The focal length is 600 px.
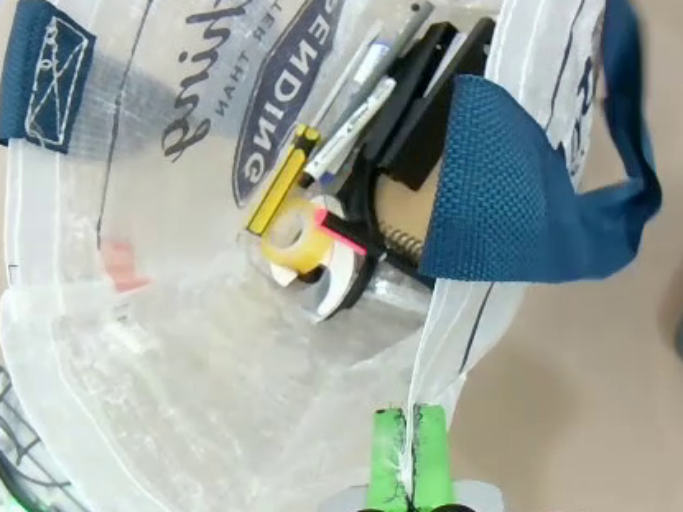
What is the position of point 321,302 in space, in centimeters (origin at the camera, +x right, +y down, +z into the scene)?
(-1.3, 3.0, 38.4)

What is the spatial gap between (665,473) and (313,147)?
1.070ft

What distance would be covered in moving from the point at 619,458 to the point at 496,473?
0.087 meters

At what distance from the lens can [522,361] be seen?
0.378 m

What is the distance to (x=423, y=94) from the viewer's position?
374 mm

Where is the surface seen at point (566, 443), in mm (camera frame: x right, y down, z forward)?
(150, 125, 365)

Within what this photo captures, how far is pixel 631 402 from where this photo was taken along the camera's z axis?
1.179 feet

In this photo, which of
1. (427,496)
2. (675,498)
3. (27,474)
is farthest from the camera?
(27,474)

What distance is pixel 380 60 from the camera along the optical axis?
1.261ft

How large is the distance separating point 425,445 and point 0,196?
0.504m

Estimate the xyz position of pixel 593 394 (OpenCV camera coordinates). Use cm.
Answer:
(16.8, 9.1, 36.6)

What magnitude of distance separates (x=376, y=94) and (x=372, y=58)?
1.14 inches

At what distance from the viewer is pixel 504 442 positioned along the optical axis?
14.73 inches

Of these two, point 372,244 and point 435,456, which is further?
point 372,244

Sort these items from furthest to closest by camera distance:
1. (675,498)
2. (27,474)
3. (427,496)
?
1. (27,474)
2. (675,498)
3. (427,496)

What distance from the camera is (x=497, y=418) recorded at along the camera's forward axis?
1.237 feet

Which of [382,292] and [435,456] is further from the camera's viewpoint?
[382,292]

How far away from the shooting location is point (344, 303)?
0.384 metres

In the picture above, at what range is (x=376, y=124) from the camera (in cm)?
37.6

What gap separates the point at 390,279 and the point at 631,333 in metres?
0.168

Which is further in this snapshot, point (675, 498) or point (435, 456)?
point (675, 498)

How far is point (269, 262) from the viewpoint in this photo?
0.386 m

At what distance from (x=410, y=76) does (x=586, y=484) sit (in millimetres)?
298
